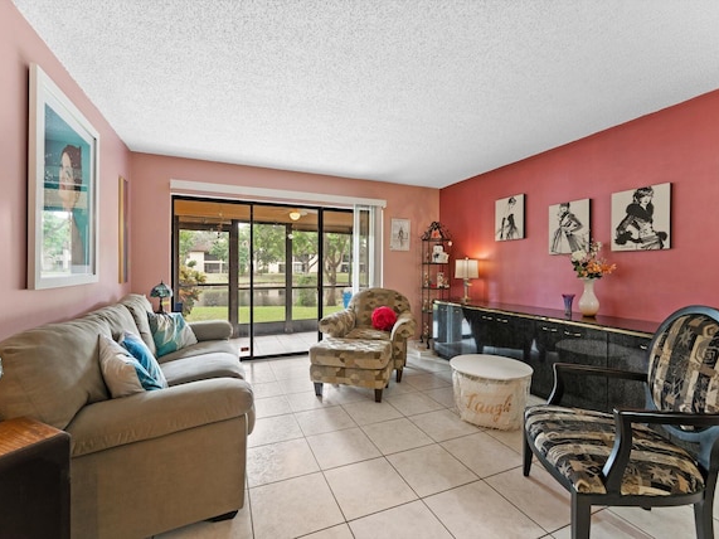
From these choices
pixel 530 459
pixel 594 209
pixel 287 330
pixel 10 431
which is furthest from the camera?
pixel 287 330

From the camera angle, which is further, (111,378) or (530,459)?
(530,459)

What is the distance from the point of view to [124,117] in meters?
2.63

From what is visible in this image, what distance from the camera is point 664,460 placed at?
1292 mm

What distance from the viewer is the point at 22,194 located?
1.53 meters

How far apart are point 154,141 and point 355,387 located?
321cm

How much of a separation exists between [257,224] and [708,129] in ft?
14.2

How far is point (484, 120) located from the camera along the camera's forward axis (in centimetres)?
268

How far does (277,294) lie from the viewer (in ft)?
14.6

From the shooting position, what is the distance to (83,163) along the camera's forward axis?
7.02 feet

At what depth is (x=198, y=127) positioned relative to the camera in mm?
2806

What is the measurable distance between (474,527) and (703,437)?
1.05 metres

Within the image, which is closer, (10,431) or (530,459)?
(10,431)

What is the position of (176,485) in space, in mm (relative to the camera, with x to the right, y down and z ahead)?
(-827, 978, 1405)

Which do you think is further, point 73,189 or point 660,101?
point 660,101

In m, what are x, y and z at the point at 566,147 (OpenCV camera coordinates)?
(2.12, -1.25, 3.20)

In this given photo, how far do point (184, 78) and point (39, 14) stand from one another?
0.68m

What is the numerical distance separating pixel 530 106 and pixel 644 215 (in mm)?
1323

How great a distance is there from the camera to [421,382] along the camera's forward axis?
132 inches

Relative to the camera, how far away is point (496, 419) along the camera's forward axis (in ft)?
7.76

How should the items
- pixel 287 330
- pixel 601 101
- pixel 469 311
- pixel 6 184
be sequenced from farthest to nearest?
pixel 287 330, pixel 469 311, pixel 601 101, pixel 6 184

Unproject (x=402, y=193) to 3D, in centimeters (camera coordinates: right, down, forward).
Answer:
(66, -117, 479)

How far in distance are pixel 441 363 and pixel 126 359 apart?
341 cm
